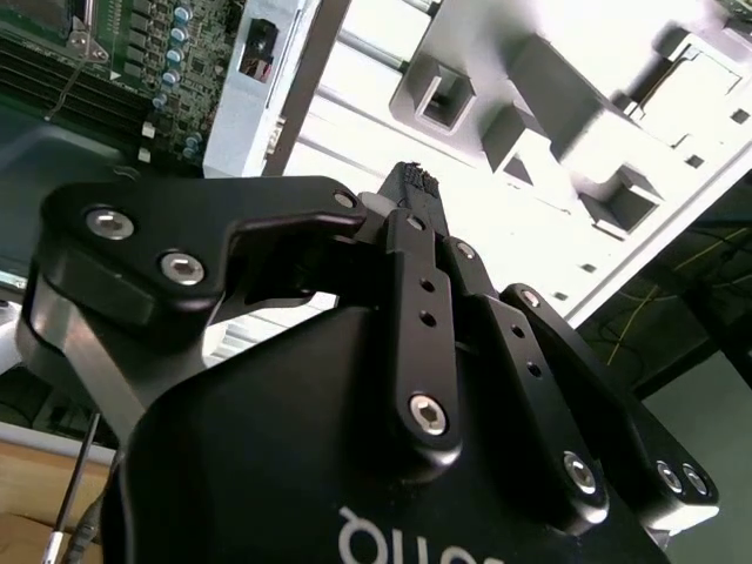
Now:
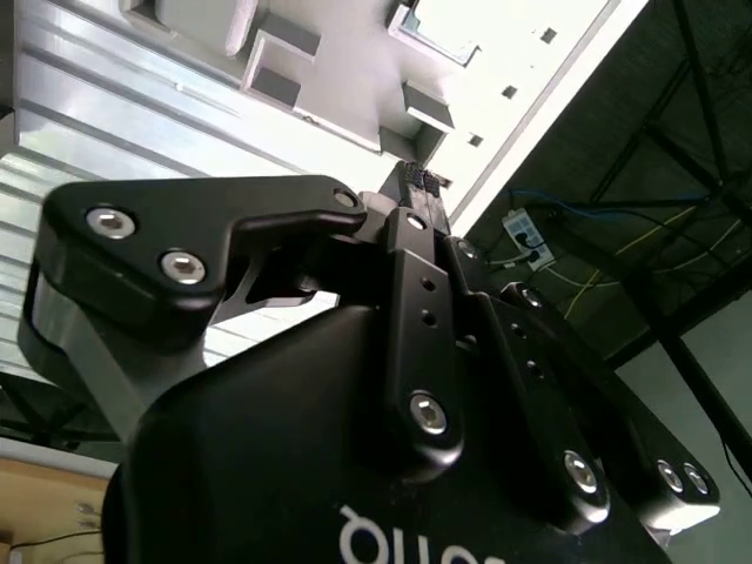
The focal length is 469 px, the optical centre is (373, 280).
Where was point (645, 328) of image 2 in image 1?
[705, 338]
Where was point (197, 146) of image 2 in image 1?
hidden
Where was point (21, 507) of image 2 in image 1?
hidden
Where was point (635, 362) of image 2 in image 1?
[693, 371]
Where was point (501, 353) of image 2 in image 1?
on the gripper
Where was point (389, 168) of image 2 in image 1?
[575, 227]
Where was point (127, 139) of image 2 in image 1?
hidden
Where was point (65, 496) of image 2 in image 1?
hidden
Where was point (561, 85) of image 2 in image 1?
[741, 157]
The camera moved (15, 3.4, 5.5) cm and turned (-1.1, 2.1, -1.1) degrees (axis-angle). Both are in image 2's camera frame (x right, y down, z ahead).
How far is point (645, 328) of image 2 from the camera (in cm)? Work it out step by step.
In image 1: (705, 338)
Lens distortion: small
With the camera's turn undone = (705, 338) rotated by (1.1, -2.1, 1.1) degrees = (678, 334)
Shift in x = 678 - 645 = 33 px
Pixels from centre = 678 - 373 = 305 px
Depth = (focal length × move right - pixels from centre × move ahead) / shift = (469 × 15 - 305 × 5.5) / 33 = (7035 - 1677.5) / 33 = 5357.5 / 33 = 162.3 cm
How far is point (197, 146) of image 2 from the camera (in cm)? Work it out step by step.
In image 1: hidden, so can't triangulate
Depth by eye ≈ 33.9 cm
